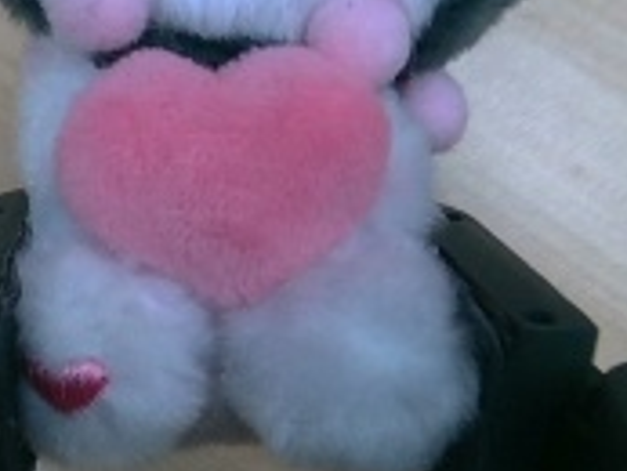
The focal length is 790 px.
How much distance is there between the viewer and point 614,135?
0.528 ft

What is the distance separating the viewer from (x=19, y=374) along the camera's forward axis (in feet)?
0.244

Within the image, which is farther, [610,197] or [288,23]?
[610,197]

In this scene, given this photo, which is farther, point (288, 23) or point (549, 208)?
point (549, 208)

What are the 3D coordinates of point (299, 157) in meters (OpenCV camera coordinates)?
(-0.001, -0.006, 0.065)

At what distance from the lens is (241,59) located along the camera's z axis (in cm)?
6.7

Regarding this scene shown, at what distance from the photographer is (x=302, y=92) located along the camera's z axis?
0.214ft

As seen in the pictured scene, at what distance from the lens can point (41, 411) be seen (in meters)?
0.073

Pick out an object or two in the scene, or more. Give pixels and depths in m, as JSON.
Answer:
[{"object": "small plush doll", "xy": [233, 132], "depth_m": 0.064}]

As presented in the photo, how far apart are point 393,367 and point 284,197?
0.017 m

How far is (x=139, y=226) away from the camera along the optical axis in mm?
64

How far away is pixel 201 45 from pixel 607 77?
113mm

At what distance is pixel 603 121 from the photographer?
0.161 m

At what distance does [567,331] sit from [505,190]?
8.1cm

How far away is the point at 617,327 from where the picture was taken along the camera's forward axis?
0.160m

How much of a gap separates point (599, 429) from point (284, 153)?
0.037 m

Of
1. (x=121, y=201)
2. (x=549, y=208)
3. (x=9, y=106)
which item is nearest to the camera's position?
(x=121, y=201)

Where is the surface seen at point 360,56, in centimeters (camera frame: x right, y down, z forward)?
(0.4, -1.5, 6.8)
